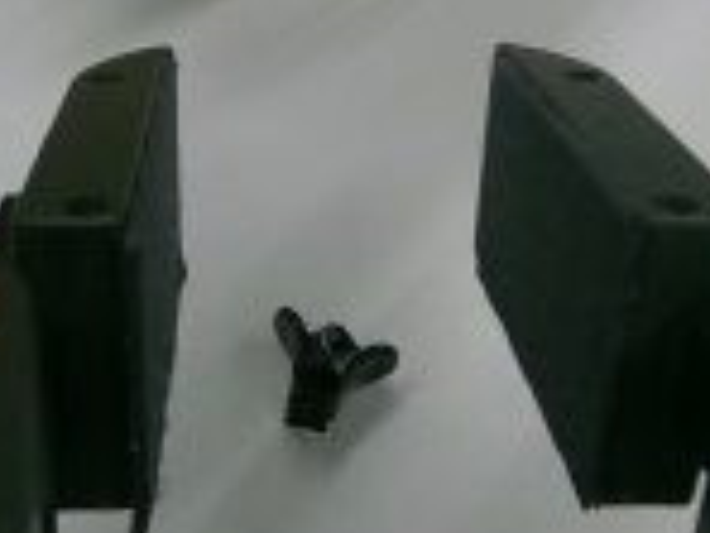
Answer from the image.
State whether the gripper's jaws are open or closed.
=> The jaws are open, with a wide gap between them.
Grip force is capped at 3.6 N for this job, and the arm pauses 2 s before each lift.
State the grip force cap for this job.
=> The grip force is capped at 3.6 N.
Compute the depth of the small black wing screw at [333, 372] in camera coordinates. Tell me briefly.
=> Around 5.3 inches.
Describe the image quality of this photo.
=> The photo is soft and low in resolution, with blurry edges and dull lighting.
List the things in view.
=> Two dark gripper jaws, a black wing screw, a pale surface
